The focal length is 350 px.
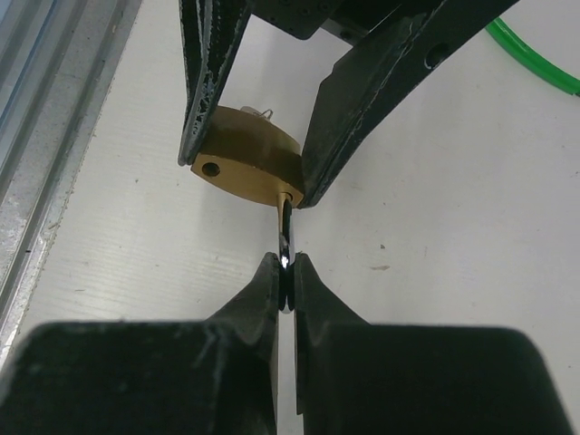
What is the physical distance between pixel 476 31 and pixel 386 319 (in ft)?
0.660

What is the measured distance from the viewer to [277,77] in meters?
0.294

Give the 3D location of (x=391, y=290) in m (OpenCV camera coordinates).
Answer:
(0.076, 0.054, 0.269)

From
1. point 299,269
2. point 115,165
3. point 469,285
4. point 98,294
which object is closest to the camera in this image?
point 299,269

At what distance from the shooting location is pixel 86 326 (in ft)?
0.114

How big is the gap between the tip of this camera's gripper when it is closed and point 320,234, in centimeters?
12.2

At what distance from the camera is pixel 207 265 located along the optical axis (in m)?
0.251

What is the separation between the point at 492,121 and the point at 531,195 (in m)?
0.074

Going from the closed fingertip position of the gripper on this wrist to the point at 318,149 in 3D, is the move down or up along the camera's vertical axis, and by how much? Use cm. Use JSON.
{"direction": "up", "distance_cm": 4.8}

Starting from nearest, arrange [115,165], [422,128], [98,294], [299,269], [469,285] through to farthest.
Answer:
[299,269], [98,294], [115,165], [469,285], [422,128]

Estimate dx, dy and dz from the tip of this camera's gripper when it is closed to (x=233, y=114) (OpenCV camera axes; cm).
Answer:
(-2.3, -6.2, 0.0)

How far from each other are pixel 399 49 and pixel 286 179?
0.212ft

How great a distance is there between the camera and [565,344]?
0.282 m

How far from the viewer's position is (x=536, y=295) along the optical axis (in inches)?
11.33

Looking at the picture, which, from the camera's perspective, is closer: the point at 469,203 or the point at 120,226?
the point at 120,226

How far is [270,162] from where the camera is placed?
0.148 m

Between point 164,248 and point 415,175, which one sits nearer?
point 164,248

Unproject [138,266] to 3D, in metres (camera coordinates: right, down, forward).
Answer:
(-0.106, 0.032, 0.243)

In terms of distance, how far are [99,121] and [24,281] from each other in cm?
12.2

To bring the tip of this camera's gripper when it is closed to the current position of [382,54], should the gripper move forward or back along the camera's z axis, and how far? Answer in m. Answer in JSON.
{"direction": "back", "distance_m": 0.022}

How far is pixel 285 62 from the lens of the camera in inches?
11.73

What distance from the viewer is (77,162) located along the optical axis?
254mm

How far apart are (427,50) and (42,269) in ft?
0.851

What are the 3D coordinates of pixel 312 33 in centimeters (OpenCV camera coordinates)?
(1.0, -8.7, 16.5)

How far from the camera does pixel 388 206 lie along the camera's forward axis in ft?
0.931

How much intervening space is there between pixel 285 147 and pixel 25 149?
0.696ft

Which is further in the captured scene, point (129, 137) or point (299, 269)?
point (129, 137)
